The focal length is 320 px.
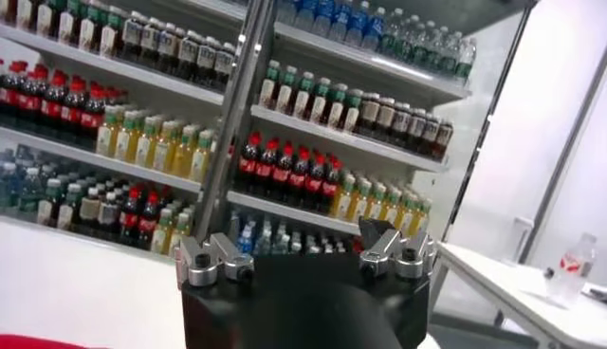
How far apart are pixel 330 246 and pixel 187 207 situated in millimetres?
676

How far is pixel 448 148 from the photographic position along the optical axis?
141.9 centimetres

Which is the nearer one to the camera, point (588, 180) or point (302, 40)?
point (302, 40)

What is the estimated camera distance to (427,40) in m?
1.332

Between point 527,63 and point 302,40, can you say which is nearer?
point 302,40

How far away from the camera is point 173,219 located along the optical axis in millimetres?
1302

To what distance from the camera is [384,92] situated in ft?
5.196

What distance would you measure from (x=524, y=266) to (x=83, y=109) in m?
1.846

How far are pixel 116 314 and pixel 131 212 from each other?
3.395 feet

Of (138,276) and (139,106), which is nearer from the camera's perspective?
(138,276)

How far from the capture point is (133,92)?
1493 millimetres

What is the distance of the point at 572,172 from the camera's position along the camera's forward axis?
6.691ft

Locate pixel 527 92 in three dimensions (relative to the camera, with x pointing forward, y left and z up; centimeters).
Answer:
(192.3, -136.3, 52.9)

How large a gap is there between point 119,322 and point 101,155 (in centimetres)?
109.3

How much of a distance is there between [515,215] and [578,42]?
1.122m

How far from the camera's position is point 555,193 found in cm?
203.5

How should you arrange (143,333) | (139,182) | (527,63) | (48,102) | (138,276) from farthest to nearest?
(527,63) → (139,182) → (48,102) → (138,276) → (143,333)

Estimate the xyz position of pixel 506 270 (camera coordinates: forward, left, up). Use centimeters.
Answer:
(110.1, -70.6, -32.6)

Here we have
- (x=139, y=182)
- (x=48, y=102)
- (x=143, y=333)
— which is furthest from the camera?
(x=139, y=182)

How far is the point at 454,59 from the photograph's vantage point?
4.403 feet

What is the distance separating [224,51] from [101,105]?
522 mm

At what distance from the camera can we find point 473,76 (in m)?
1.378

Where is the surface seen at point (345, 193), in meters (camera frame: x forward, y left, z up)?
(1.351, -0.166, -0.067)
